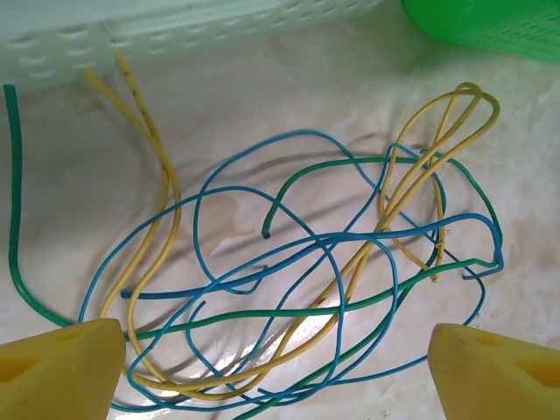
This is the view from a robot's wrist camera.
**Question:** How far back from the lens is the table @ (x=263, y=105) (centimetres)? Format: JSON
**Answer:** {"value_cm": 18.6}

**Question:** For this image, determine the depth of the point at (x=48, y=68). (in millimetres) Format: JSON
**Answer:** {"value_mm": 127}

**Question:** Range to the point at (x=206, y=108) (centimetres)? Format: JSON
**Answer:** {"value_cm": 17.5}

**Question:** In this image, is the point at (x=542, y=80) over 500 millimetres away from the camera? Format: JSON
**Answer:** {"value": false}

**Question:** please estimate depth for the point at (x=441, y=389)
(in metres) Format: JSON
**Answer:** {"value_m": 0.089}

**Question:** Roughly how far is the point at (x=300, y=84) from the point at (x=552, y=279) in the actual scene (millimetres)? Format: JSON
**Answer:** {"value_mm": 265}

